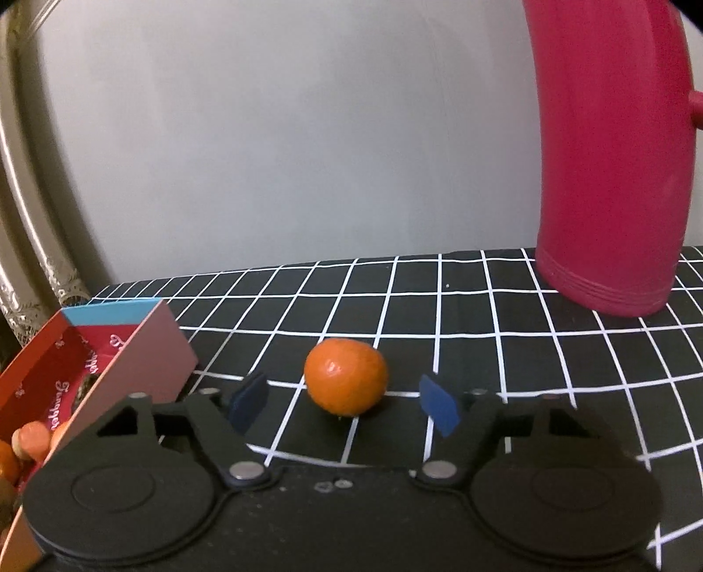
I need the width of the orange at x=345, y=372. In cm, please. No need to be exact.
Approximately 4 centimeters.
